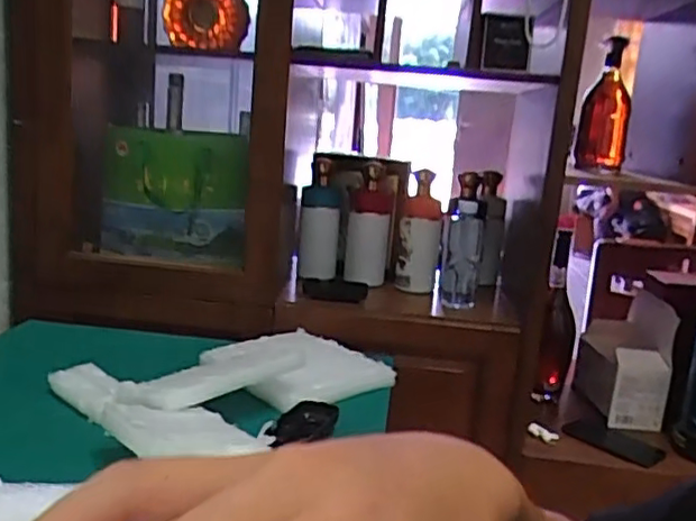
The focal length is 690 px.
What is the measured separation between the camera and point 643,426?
1.298m

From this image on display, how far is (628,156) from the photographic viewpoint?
1.307 metres

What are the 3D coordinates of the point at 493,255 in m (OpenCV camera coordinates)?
(0.289, -0.010, 1.381)

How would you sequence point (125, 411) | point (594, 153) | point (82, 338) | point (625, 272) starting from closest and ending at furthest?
point (125, 411) < point (82, 338) < point (594, 153) < point (625, 272)

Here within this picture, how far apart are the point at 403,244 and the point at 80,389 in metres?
0.638

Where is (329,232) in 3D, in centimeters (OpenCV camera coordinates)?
(-3.8, -5.7, 142.5)

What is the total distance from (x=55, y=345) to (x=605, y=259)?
3.993 feet

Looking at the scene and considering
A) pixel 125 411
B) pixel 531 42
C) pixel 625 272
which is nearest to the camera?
pixel 125 411

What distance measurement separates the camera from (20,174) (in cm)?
129.7

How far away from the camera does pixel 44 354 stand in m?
0.998

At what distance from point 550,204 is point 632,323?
0.520 meters

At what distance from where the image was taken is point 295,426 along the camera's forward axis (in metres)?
0.817

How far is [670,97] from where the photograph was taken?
130.0 centimetres

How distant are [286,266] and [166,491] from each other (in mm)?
1265

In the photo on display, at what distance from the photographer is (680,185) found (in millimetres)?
1067

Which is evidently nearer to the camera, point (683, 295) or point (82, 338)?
point (82, 338)

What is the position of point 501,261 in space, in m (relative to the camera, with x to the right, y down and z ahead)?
(0.310, 0.001, 1.401)

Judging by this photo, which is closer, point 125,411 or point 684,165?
point 125,411

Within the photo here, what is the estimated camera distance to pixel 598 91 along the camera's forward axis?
122.8cm

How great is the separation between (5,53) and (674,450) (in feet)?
4.423

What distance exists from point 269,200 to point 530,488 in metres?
0.684

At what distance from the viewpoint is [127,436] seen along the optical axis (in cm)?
64.5

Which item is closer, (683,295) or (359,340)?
(359,340)
